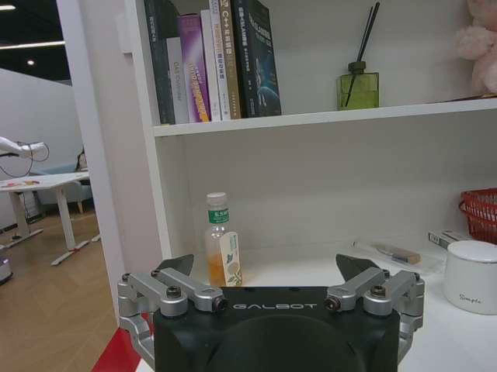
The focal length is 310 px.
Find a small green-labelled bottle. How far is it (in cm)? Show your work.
Location: (365, 93)
Edges: (337, 86), (378, 86)
Apparent size = 378 - 337 = 41 px
True size ~ 9.6 cm
Depth = focal length * true size / apparent size = 310 * 9.6 / 41 = 72.6 cm
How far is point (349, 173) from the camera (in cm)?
81.1
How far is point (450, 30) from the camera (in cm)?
74.0
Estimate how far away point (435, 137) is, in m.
0.792
